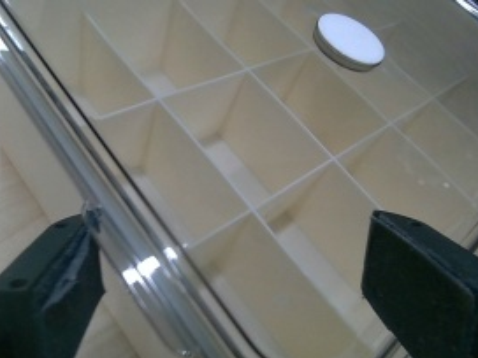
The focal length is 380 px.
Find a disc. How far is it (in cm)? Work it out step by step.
Location: (348, 42)
Opposite edges: (316, 21), (379, 63)
Size in the image = √((379 - 316)² + (63 - 21)²) = 76 px
Actual size ≈ 3.5 cm
Depth = focal length × actual size / size in the image = 380 × 3.5 / 76 = 17.5 cm
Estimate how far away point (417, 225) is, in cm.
8.7
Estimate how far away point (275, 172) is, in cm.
20.6
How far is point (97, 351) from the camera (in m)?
0.151
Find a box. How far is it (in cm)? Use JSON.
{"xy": [245, 132], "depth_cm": 21.1}
